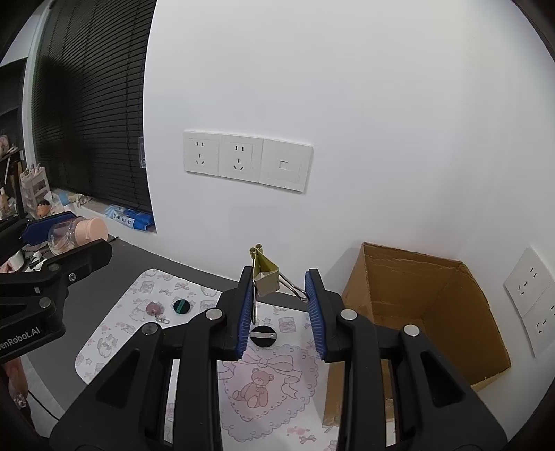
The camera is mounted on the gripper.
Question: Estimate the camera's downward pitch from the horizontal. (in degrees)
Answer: 33

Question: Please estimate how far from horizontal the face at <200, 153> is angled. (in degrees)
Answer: 89

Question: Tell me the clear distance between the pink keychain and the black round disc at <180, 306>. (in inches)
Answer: 1.2

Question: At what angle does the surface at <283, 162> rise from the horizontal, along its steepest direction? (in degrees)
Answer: 89

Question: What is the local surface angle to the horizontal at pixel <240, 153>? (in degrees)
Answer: 90

